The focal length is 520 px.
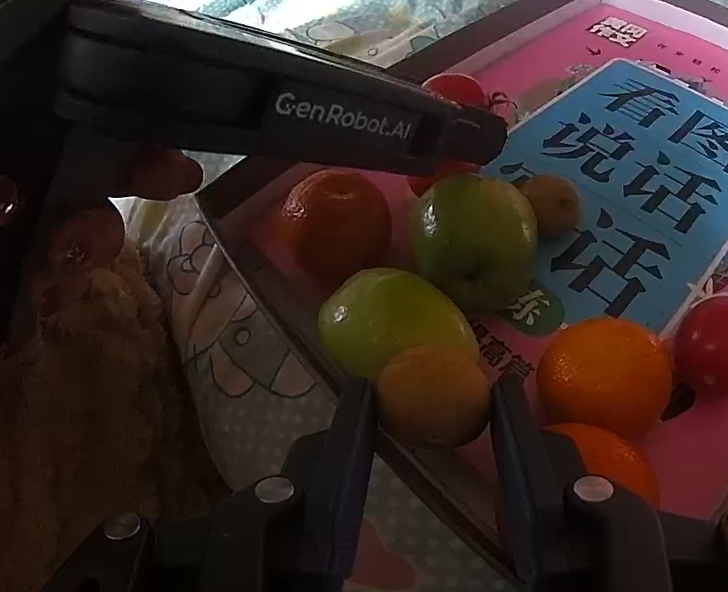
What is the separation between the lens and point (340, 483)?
0.09m

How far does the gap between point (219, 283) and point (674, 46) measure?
0.29 meters

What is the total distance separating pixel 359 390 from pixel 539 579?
0.193 feet

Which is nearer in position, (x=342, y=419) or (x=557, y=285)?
(x=342, y=419)

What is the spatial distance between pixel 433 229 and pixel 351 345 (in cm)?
4.3

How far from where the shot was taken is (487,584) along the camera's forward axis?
130mm

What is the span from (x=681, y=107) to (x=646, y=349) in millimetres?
162

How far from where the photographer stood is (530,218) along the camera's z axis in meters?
0.16

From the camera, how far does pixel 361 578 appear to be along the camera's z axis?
145 mm

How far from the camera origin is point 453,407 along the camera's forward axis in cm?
10.8

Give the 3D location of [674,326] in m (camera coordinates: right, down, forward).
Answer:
(0.104, 0.012, 0.150)

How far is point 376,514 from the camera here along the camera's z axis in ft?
0.50

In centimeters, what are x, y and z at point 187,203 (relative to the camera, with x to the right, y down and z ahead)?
(-9.4, -4.7, 25.6)

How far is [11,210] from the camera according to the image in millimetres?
73

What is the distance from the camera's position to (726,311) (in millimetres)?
124

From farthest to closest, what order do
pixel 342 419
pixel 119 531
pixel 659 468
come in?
pixel 659 468, pixel 342 419, pixel 119 531

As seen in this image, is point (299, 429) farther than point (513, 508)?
Yes

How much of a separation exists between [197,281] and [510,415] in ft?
0.56

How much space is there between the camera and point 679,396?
0.449 ft

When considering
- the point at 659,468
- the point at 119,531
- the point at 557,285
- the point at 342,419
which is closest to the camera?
the point at 119,531

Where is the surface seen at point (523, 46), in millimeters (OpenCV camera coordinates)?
(89, -144, 261)

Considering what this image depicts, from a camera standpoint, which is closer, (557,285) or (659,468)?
(659,468)

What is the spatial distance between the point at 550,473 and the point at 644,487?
38mm
